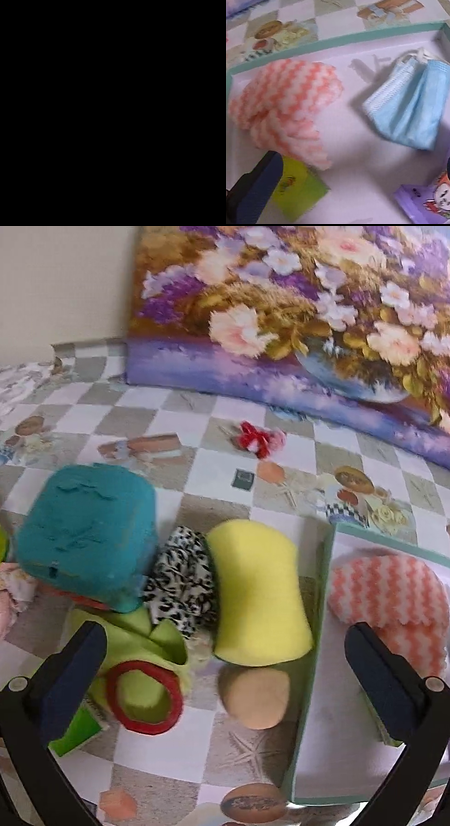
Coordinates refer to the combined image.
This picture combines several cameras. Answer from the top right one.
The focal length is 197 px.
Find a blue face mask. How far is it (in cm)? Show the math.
Location: (408, 106)
Edges: (376, 90), (444, 109)
Size in the image = sqrt((444 - 376)^2 + (109 - 90)^2) = 71 px
Real size: about 6.8 cm
Distance = focal length * real size / size in the image = 197 * 6.8 / 71 = 18.9 cm
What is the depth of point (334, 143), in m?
0.191
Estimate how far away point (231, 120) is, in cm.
20.7
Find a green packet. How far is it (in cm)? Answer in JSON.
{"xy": [298, 189], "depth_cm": 14.8}
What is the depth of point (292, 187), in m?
0.149
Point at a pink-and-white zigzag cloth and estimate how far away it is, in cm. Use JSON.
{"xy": [286, 99], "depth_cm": 15.9}
